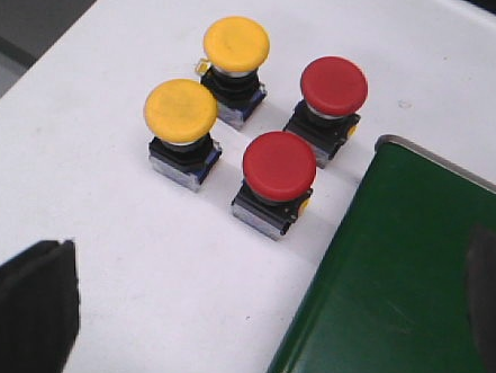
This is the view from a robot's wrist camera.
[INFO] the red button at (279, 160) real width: 0.037 metres
